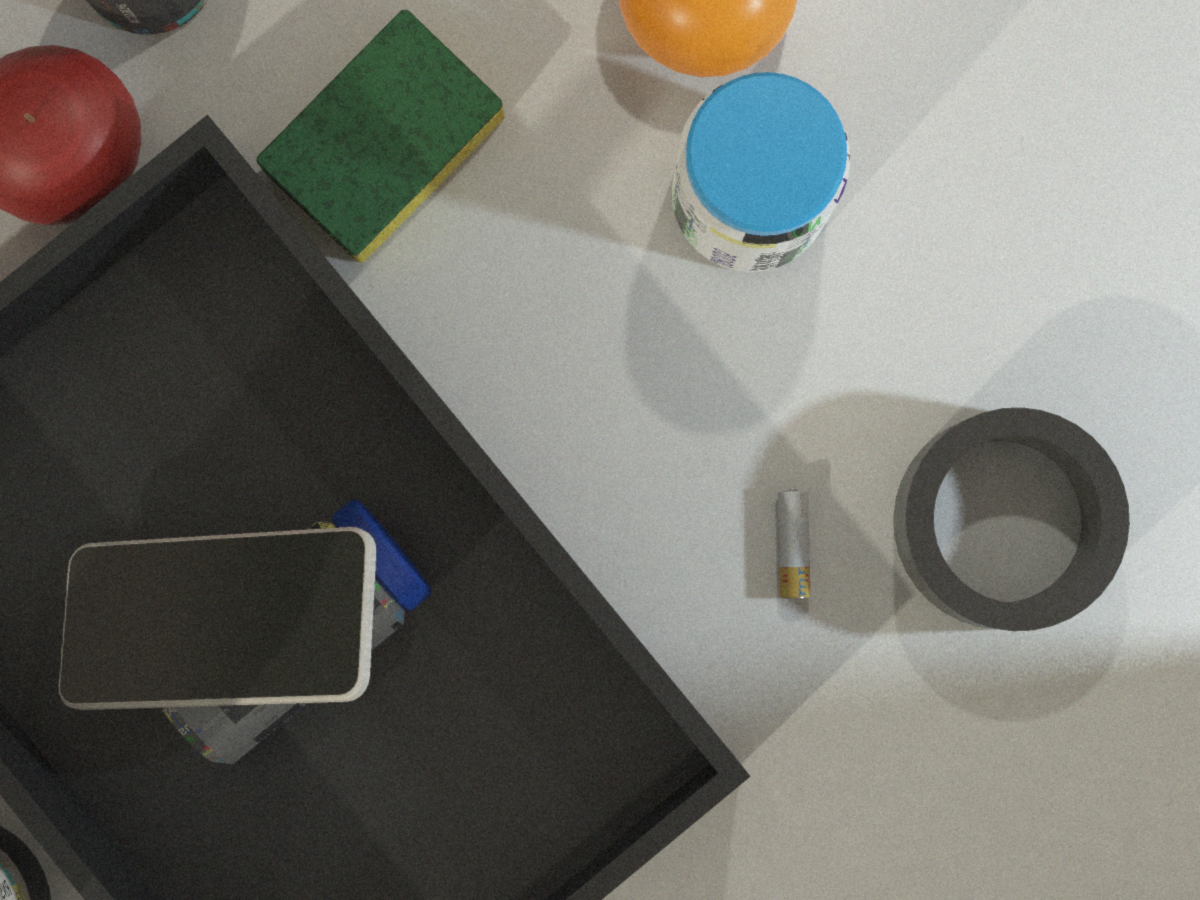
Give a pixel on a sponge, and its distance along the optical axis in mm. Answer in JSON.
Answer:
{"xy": [382, 136], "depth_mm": 1154}

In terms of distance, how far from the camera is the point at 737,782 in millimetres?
1097

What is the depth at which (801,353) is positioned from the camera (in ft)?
3.879

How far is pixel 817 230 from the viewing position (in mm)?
1113

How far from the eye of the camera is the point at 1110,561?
1.129m

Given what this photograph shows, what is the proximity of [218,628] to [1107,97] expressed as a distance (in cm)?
48.6

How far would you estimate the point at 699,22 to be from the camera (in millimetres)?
1119

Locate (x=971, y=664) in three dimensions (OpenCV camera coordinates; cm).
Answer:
(17.5, 10.1, 117.4)

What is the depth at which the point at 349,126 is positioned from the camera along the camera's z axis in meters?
1.154

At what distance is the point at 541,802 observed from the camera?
1168mm

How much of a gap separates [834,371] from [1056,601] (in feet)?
0.499

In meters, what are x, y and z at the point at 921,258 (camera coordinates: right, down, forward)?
(0.153, -0.091, 1.185)

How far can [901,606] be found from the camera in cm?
117.6

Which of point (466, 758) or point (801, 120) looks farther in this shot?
point (466, 758)

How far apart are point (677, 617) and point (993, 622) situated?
0.490 feet

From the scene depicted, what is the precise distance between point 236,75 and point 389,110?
0.283 ft

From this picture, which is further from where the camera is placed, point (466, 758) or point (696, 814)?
point (466, 758)
